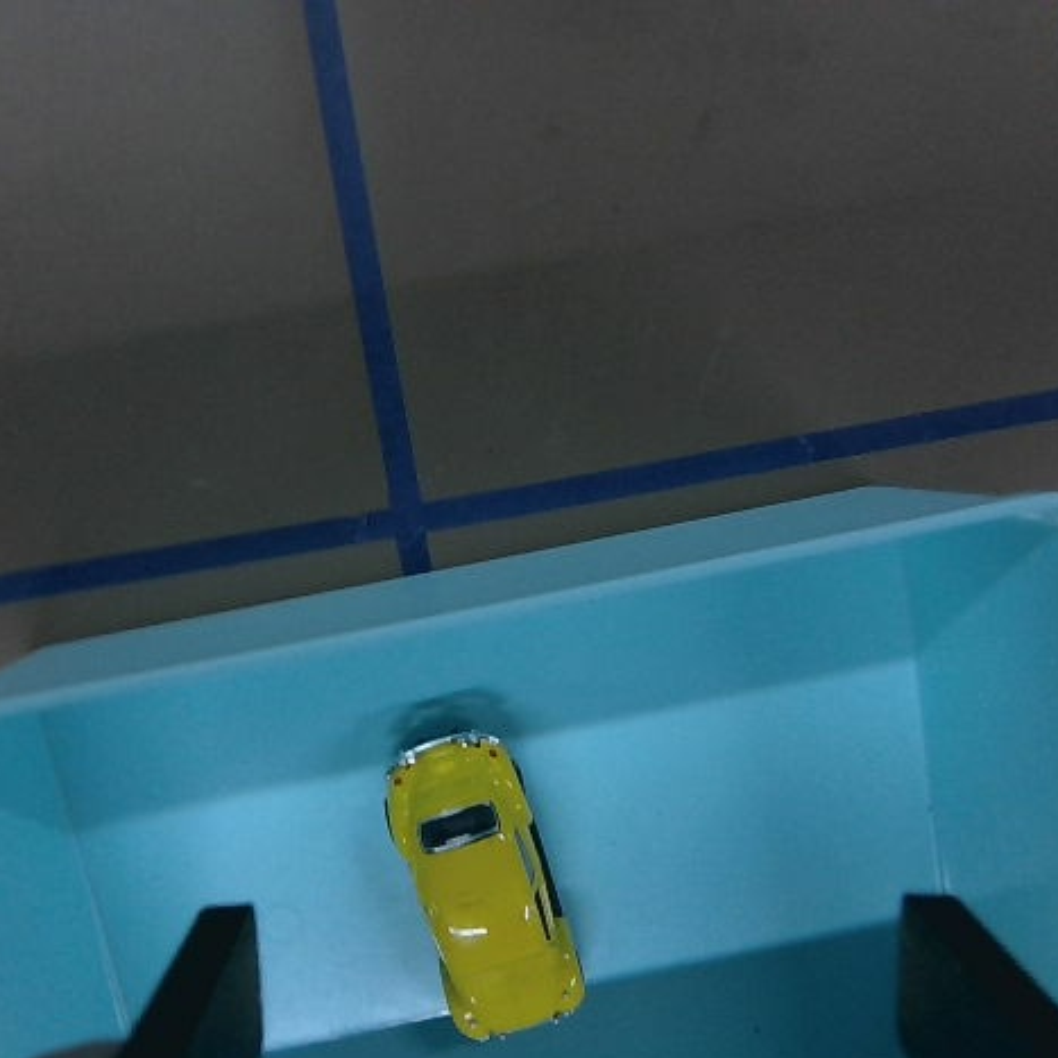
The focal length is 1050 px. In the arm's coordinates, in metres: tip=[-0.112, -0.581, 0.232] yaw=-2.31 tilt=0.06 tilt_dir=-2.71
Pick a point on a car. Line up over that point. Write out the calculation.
Car: pixel (456, 805)
Going straight down, the gripper lands at: (498, 642)
Error right in the picture ≈ -0.016 m
Error up in the picture ≈ -0.047 m
Picture right, in the arm's axes = (cos(yaw), sin(yaw)) = (cos(-2.31), sin(-2.31)) = (-0.674, -0.739)
Picture up, in the arm's axes = (-sin(yaw), cos(yaw)) = (0.739, -0.674)
Move = error right · picture right + error up · picture up = -0.016 · (-0.674, -0.739) + (-0.047) · (0.739, -0.674) = (-0.024, 0.044) m
Goal = tip + move = (-0.112, -0.581) + (-0.024, 0.044) = (-0.136, -0.537) m
Distance to move = √((-0.024)² + 0.044²) = 0.050 m
Lined up already (within 0.02 m)? 0.050 ≥ 0.02, so no
